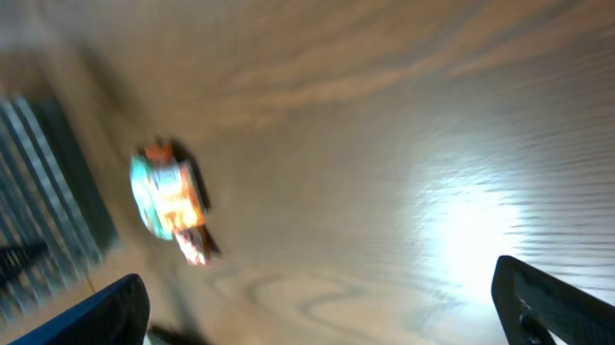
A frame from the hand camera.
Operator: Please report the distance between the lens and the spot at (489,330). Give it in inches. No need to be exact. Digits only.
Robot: 10
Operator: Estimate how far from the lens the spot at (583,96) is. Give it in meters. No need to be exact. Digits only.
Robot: 0.18
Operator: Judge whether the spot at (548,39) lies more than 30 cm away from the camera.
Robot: no
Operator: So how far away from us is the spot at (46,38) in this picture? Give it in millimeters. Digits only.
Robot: 562
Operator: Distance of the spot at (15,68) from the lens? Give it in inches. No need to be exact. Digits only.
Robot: 28
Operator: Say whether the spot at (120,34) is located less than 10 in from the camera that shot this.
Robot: no
